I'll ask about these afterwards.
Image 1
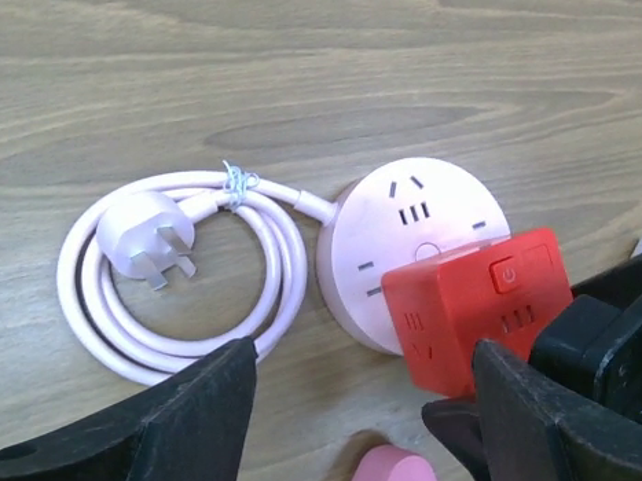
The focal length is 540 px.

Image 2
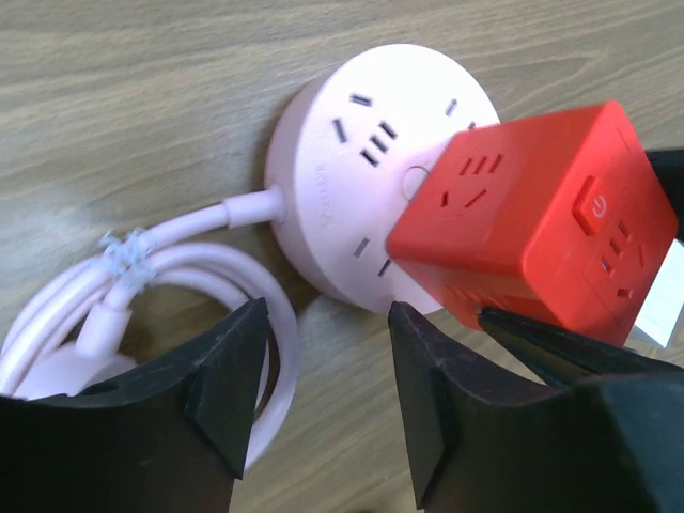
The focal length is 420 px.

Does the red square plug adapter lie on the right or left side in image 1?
right
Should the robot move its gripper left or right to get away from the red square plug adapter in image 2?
left
